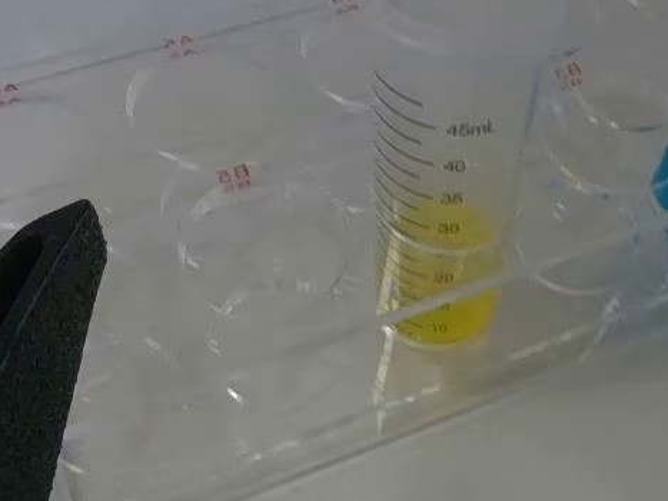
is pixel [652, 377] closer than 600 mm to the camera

yes

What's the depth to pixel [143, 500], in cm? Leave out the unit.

21.9

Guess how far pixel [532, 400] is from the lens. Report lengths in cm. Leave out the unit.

23.3

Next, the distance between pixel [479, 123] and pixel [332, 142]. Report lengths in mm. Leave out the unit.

135

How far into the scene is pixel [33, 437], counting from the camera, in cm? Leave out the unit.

9.7

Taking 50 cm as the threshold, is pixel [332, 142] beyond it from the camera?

no

